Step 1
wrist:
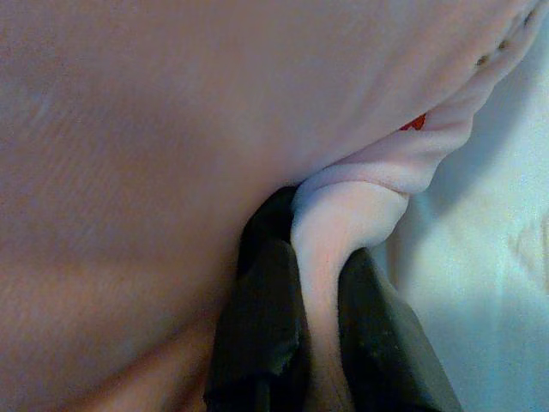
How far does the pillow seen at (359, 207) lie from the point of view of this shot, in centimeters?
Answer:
7.8 centimeters.
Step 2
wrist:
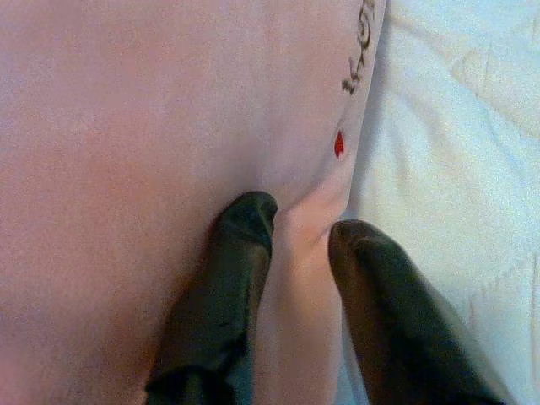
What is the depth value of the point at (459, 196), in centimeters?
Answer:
14.9 centimeters.
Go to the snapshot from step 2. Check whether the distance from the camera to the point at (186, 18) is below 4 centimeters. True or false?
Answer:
False.
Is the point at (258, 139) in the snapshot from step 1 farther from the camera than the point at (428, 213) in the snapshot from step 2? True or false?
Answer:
False.
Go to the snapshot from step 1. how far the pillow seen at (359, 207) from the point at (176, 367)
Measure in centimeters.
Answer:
5.0 centimeters.
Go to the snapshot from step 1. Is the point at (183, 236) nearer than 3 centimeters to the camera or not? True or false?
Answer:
False.
